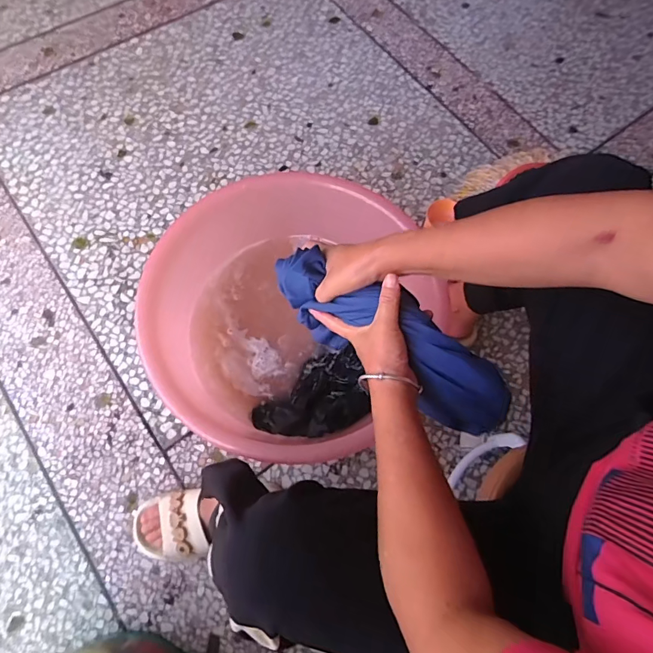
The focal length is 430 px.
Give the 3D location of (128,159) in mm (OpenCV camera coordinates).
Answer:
(-463, -389, 1005)

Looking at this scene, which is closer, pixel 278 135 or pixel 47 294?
pixel 47 294

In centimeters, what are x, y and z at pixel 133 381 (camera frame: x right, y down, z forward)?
(-36.5, 10.4, 81.3)

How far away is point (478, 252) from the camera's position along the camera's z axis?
40.6 cm

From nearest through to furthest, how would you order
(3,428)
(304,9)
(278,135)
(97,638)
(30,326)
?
(97,638) < (3,428) < (30,326) < (278,135) < (304,9)

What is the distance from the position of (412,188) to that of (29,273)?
85.4cm

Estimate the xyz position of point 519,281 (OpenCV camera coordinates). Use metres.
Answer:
(0.186, -0.043, 0.414)

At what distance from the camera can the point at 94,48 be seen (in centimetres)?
112.4

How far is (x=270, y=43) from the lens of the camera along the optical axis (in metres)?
1.179

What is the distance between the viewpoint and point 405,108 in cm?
110.3

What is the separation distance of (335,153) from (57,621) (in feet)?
3.455

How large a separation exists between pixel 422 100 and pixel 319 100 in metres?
0.268

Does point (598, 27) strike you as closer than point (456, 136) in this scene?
No

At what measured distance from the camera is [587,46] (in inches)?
48.36

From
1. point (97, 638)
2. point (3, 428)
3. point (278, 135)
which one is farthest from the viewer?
point (278, 135)

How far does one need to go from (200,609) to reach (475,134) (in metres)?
1.175

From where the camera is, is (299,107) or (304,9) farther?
(304,9)

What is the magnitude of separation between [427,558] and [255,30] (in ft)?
4.426

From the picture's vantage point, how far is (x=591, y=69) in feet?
3.939

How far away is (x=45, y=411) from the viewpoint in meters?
0.784

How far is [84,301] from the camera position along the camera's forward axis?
0.869 meters

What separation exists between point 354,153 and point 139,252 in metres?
0.550

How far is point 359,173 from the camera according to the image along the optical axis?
102.3cm
